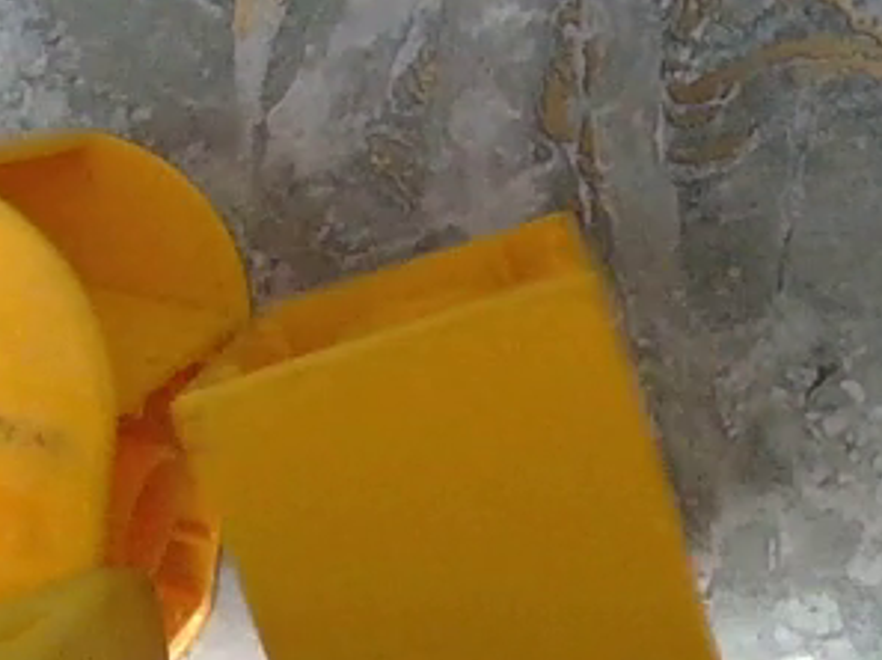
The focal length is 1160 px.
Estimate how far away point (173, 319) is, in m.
0.107
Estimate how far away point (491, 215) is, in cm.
11.4
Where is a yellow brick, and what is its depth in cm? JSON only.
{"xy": [446, 533], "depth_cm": 8.4}
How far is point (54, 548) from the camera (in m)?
0.089
